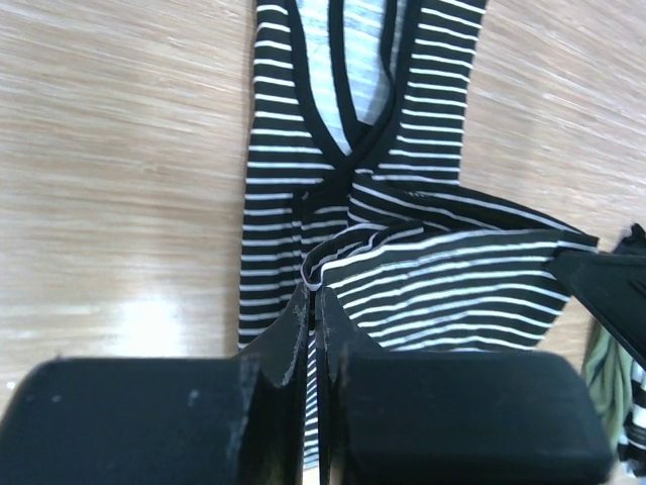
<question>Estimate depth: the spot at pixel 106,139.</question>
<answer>20.3 centimeters or so.</answer>
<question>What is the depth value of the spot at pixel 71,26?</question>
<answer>That's 18.9 centimeters.</answer>
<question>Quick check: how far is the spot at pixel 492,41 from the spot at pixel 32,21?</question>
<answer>The distance is about 30.4 centimeters.</answer>
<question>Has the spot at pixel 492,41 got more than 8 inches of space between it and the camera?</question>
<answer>Yes.</answer>
